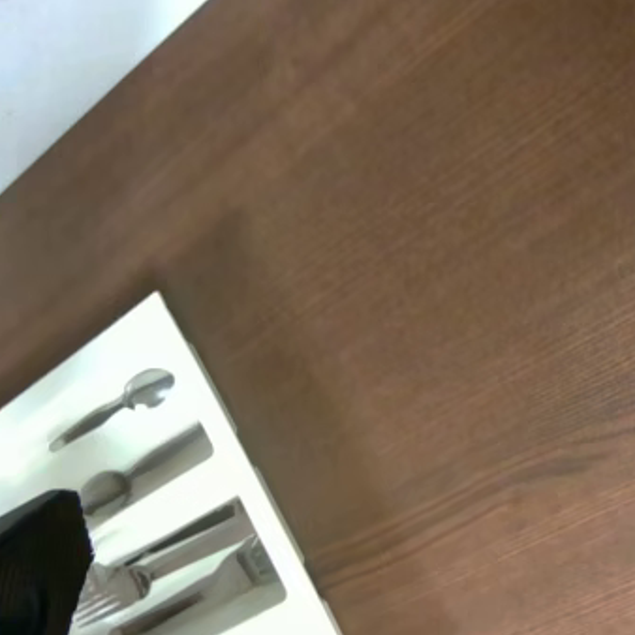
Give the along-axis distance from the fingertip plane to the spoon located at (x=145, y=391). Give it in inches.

12.6 inches

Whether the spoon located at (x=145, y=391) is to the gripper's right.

no

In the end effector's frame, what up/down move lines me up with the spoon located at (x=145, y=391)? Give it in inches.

down: 7.3 inches

